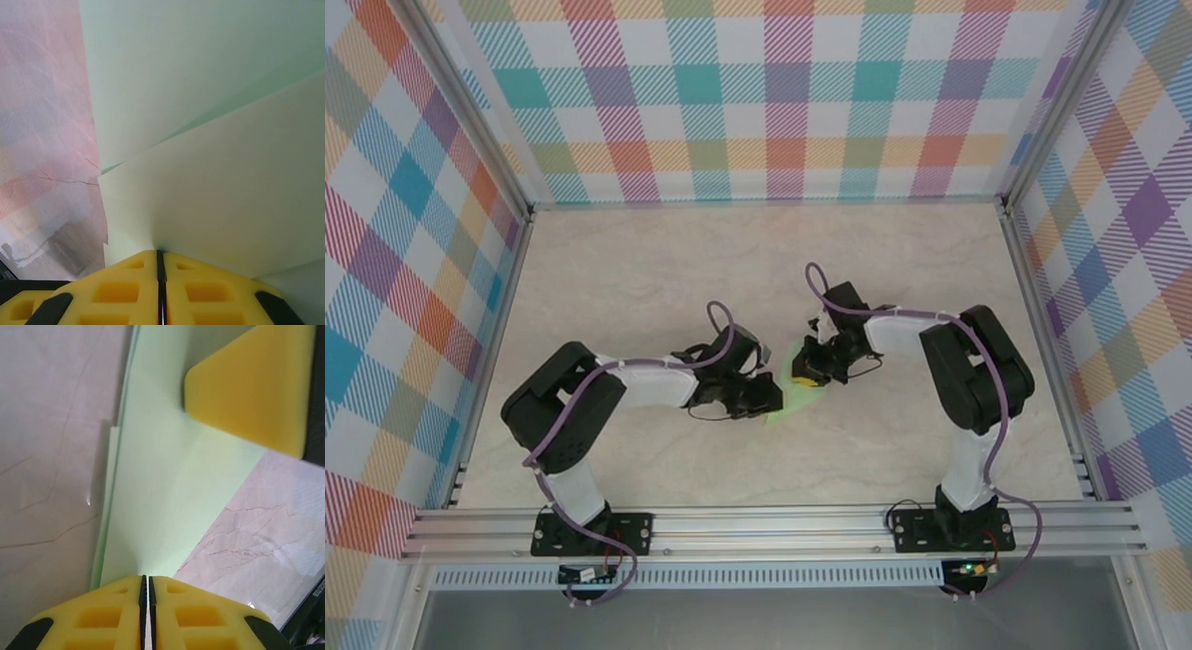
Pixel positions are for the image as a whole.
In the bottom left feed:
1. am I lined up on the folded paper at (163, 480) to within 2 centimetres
no
